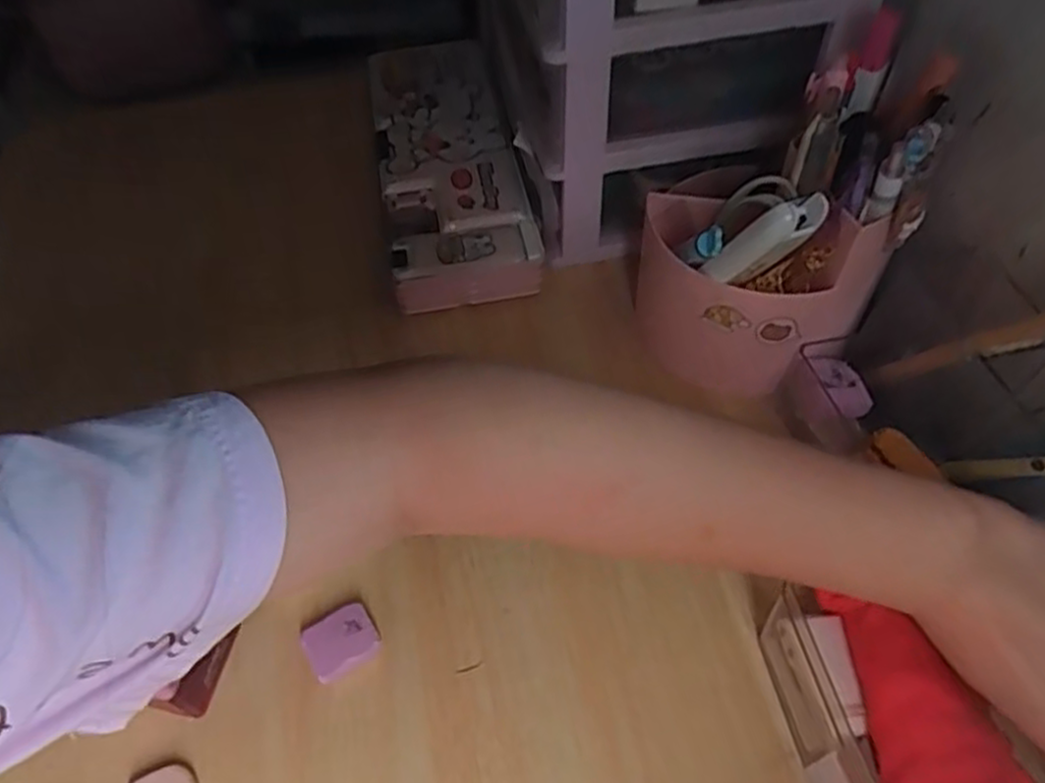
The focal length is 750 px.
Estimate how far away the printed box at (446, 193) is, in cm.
49.3
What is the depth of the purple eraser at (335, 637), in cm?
32.6
